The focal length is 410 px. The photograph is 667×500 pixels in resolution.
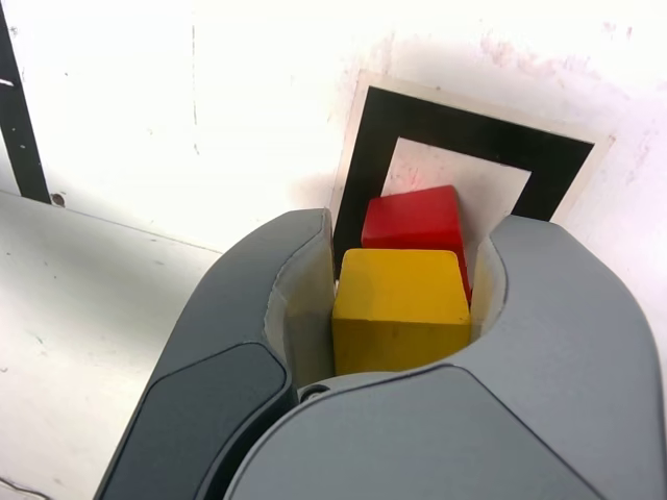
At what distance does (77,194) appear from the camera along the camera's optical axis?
234mm

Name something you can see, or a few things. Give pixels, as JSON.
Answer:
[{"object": "yellow cube", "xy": [401, 309]}]

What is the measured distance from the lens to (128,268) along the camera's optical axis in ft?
0.849

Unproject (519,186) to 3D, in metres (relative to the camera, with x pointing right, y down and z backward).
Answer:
(0.086, -0.029, -0.184)

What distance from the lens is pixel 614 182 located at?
17.5cm

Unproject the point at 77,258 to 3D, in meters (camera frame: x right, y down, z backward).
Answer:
(-0.164, 0.005, -0.263)

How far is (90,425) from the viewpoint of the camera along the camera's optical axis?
1.252ft

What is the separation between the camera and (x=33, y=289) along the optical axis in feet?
0.945

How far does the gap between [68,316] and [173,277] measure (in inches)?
4.25

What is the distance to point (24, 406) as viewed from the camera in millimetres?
386

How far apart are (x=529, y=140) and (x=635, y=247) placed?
2.98 inches

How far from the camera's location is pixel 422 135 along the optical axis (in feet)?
0.591

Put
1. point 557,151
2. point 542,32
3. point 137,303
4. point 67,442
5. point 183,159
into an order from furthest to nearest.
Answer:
point 67,442, point 137,303, point 183,159, point 557,151, point 542,32

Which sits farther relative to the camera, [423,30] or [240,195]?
[240,195]

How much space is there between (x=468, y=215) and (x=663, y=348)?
0.431ft

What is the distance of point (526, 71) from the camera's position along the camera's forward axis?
0.521ft

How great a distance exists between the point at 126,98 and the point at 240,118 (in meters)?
0.058

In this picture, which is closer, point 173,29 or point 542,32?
point 542,32
